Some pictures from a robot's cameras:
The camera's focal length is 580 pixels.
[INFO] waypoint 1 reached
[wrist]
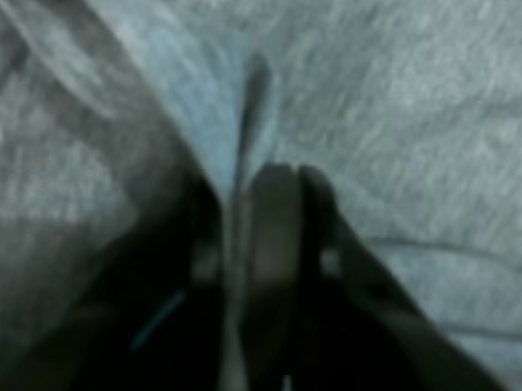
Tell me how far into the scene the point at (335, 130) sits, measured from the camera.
15.8 centimetres
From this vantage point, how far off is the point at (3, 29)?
11.3 centimetres
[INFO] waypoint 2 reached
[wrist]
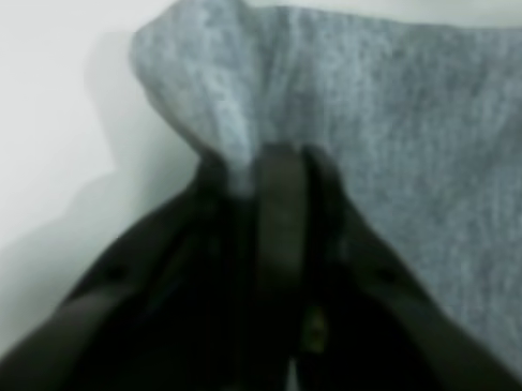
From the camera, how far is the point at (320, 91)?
12.7 centimetres
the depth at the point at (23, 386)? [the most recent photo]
6.5 centimetres
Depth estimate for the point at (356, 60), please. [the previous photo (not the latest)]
15.7 centimetres
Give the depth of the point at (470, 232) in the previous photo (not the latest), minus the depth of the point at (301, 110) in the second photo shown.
5.2 centimetres
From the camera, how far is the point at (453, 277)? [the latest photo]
13.4 centimetres
